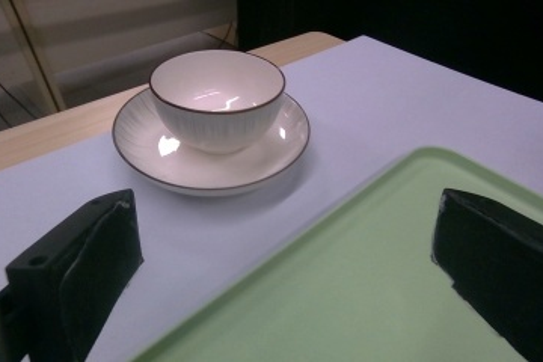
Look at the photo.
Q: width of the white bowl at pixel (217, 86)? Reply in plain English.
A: Side to side, the width of the white bowl at pixel (217, 86) is about 3.9 inches.
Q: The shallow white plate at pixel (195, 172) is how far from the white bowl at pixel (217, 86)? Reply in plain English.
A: The Euclidean distance from the white bowl at pixel (217, 86) to the shallow white plate at pixel (195, 172) measures 3.6 inches.
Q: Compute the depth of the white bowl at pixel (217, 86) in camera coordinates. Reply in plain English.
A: Measured from the camera, the white bowl at pixel (217, 86) is 12.8 inches away.
